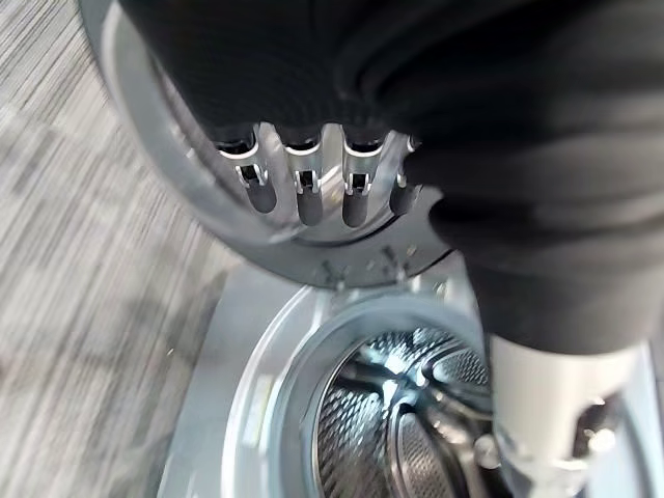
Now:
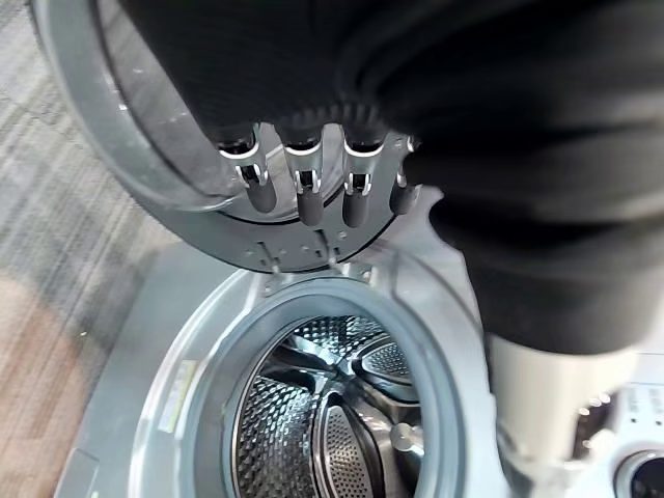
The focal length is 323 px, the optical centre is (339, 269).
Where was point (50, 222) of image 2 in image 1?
[134, 254]
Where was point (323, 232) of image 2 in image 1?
[389, 250]
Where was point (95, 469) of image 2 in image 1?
[191, 475]
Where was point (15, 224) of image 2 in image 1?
[106, 259]
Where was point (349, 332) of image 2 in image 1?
[416, 341]
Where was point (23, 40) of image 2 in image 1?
[92, 96]
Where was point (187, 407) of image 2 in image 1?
[268, 421]
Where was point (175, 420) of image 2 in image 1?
[258, 434]
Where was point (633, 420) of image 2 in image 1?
out of view
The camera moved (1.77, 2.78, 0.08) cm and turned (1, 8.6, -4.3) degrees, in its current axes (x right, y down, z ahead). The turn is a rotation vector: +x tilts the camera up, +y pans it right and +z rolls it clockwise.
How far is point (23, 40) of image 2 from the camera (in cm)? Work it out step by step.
Same point in image 1: (92, 96)
Lens distortion: too large to triangulate
Estimated depth ≈ 48.1 cm
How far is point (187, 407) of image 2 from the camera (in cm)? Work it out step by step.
Same point in image 1: (268, 421)
Lens distortion: small
With the camera's turn undone = (268, 421) rotated by (-1, -8.6, 4.3) degrees = (202, 428)
Shift in y = 428 − 407 = 21 px
Pixels from centre = 428 − 269 = 159 px
Depth = (focal length × move down − pixels from centre × move ahead) ÷ shift = (323 × 2.78 − 159 × 0.08) ÷ 21 = (897.94 − 12.72) ÷ 21 = 885.22 ÷ 21 = 42.2 cm
